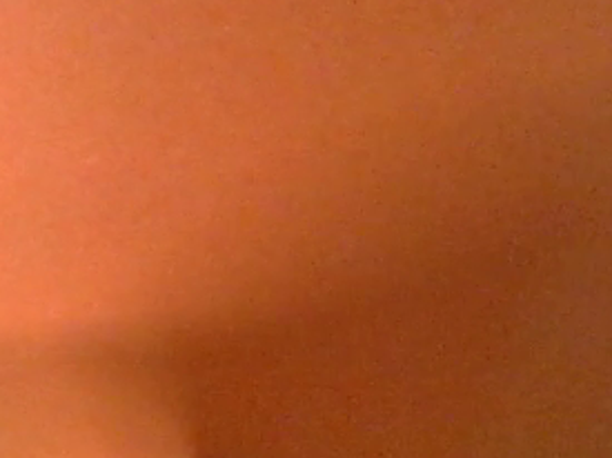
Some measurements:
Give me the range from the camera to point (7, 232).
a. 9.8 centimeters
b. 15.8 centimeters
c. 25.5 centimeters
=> a. 9.8 centimeters
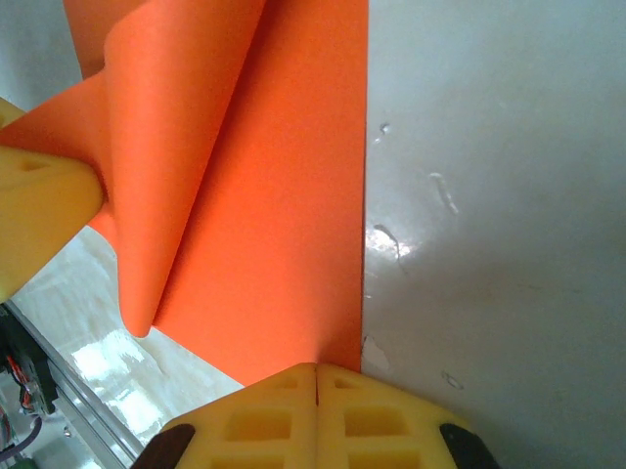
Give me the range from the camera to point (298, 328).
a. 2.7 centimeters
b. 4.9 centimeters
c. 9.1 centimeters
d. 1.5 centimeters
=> c. 9.1 centimeters
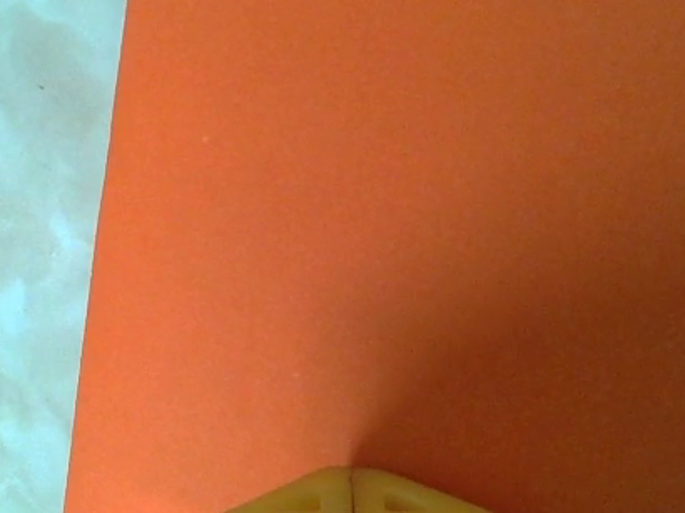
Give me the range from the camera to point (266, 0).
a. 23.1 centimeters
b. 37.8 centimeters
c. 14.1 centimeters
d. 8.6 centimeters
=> d. 8.6 centimeters
